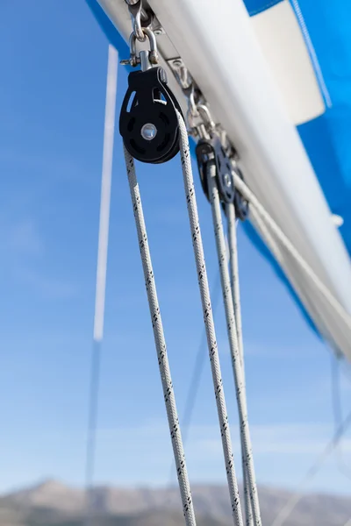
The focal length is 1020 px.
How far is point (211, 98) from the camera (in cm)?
125.4
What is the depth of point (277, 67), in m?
1.448
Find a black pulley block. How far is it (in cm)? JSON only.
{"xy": [150, 117], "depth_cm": 95.5}
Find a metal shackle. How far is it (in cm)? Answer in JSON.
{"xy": [152, 47], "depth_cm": 99.7}
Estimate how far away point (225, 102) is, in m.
1.259
